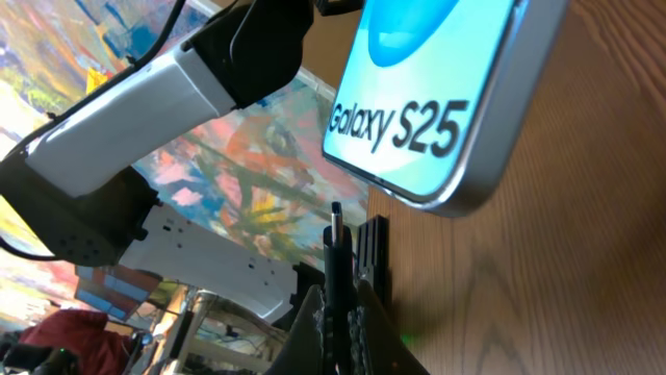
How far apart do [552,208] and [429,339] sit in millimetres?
215

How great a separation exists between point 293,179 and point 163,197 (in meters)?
0.573

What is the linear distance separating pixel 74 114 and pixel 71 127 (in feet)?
0.052

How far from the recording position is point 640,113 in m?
0.341

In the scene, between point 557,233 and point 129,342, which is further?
point 129,342

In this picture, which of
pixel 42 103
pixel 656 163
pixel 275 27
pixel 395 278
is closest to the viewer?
pixel 275 27

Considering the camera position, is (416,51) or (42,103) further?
(42,103)

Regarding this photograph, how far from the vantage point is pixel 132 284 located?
1.760 metres

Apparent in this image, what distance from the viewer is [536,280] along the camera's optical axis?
0.350 meters

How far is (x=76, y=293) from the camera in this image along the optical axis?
2.031 m

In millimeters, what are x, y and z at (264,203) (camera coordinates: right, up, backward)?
(-248, -67, -1290)

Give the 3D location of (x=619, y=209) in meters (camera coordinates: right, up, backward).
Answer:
(0.274, -0.023, -0.316)

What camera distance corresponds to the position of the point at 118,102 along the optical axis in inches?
9.50

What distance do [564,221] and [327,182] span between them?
0.836m

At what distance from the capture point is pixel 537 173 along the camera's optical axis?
409 mm

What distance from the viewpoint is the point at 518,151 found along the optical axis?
0.446 meters

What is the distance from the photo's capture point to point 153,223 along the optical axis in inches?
13.96

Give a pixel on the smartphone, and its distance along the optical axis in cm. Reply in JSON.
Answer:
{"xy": [437, 94], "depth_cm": 5.4}
